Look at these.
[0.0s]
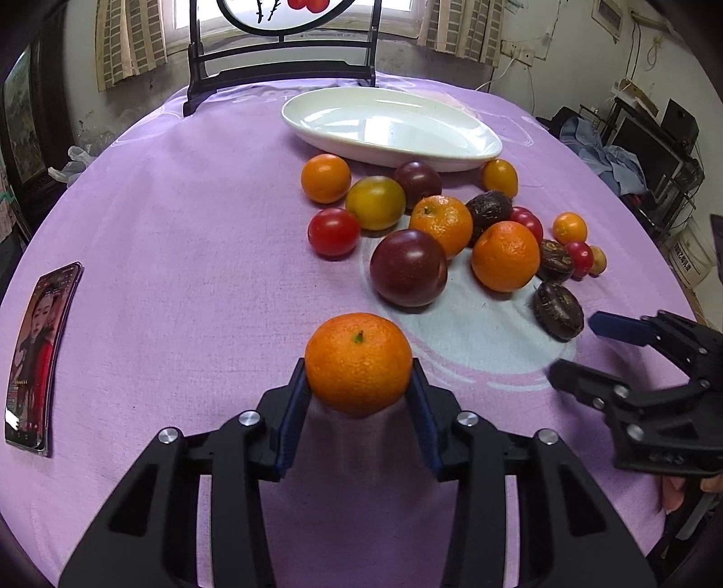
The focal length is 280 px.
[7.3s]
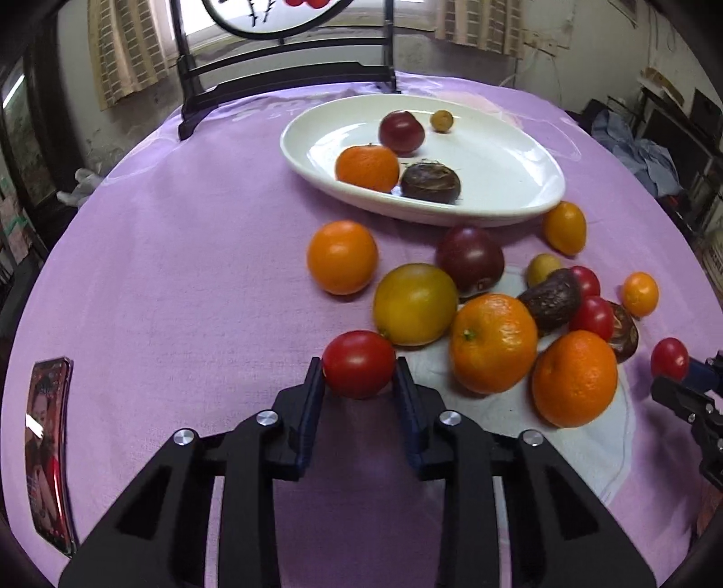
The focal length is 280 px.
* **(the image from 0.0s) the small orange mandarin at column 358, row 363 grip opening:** 0.04 m
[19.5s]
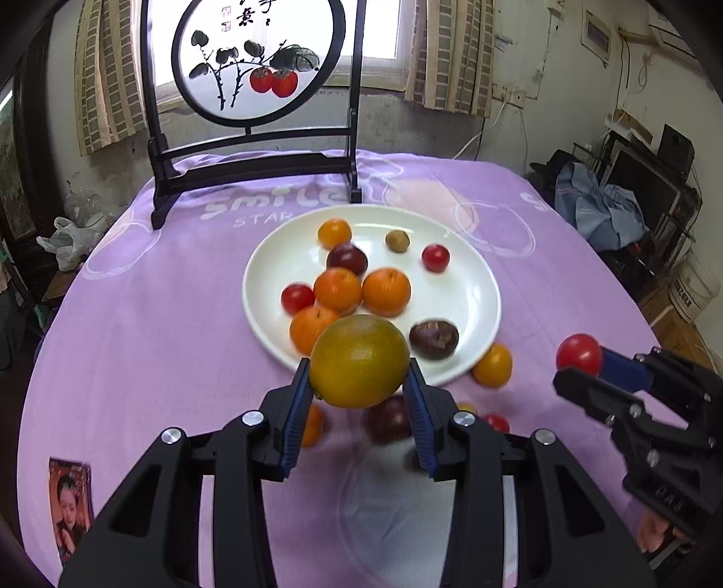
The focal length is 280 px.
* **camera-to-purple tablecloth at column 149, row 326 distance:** 0.24 m
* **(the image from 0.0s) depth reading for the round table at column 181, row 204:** 0.19 m
